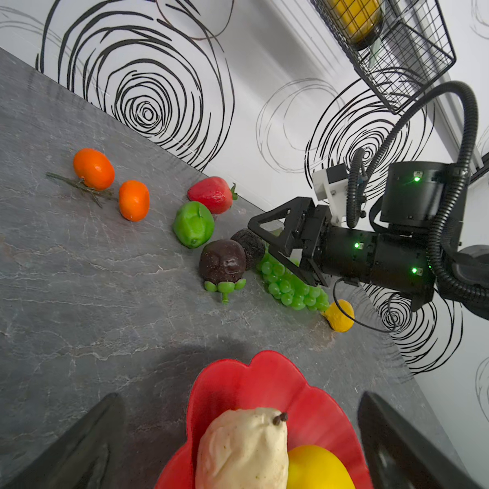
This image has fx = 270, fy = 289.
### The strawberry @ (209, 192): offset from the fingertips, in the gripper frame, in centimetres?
left by 5.0, down by 3.4, forward by 37.1

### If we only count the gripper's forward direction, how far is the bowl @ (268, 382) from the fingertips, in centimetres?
12.7

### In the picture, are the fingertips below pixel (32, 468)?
nope

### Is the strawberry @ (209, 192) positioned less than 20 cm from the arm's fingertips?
nope

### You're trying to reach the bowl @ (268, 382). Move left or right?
right

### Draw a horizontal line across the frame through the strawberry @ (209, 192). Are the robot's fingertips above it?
nope

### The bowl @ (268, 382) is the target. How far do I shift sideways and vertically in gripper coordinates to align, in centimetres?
right by 2.8, down by 14.7

